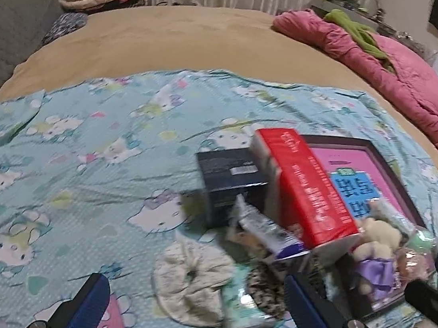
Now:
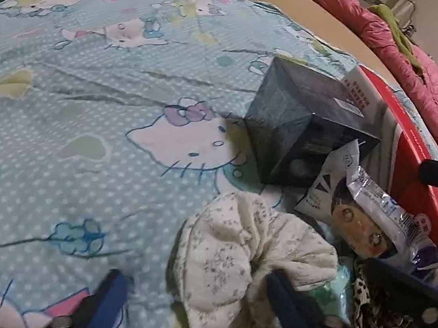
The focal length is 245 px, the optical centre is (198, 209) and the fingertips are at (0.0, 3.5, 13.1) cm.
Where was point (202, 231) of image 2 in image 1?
[162, 261]
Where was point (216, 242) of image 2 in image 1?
[168, 264]
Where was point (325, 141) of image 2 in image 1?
[226, 199]
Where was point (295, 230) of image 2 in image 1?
[213, 254]
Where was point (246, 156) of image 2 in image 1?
[194, 216]
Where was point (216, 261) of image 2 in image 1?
[167, 273]
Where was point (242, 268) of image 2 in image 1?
[178, 275]
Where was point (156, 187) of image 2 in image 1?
[142, 244]
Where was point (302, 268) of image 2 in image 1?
[214, 274]
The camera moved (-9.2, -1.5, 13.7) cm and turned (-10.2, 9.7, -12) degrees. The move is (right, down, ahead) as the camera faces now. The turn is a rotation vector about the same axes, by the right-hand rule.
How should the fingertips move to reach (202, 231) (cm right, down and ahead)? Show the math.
Match in image 1: (162, 261)
Lens distortion: small
With the camera's turn undone = (162, 261) rotated by (10.2, -9.7, 12) degrees = (114, 205)
Disparity in x = 114 - 202 = -88 px
Pixels from centre = 114 - 198 = -84 px
Depth = (focal length * move right - pixels from centre * move ahead) / disparity = (245 * (-9.2) - (-84) * 13.7) / (-88) = (-2254 - (-1150.8)) / (-88) = -1103.2 / (-88) = 12.5 cm
Right of the camera = (x - centre x) * depth / focal length = (202 - 198) * 12.5 / 245 = 0.2 cm
Down from the camera = (y - centre y) * depth / focal length = (231 - 209) * 12.5 / 245 = 1.1 cm
From the fingertips = (right, down, depth) - fingertips = (0.2, 1.1, 12.5) - (0.0, 3.5, 13.1) = (0.2, -2.4, -0.6) cm
Between the fingers? no
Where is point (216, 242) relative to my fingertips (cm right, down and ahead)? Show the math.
Match in image 1: (168, 264)
Lens distortion: small
With the camera's turn undone = (168, 264) rotated by (10.2, -9.7, 12) degrees = (119, 209)
Disparity in x = 119 - 216 = -97 px
Pixels from centre = 119 - 198 = -79 px
Depth = (focal length * move right - pixels from centre * move ahead) / disparity = (245 * (-9.2) - (-79) * 13.7) / (-97) = (-2254 - (-1082.3)) / (-97) = -1171.7 / (-97) = 12.1 cm
Right of the camera = (x - centre x) * depth / focal length = (216 - 198) * 12.1 / 245 = 0.9 cm
Down from the camera = (y - centre y) * depth / focal length = (242 - 209) * 12.1 / 245 = 1.6 cm
From the fingertips = (right, down, depth) - fingertips = (0.9, 1.6, 12.1) - (0.0, 3.5, 13.1) = (0.9, -1.9, -1.0) cm
Between the fingers? no
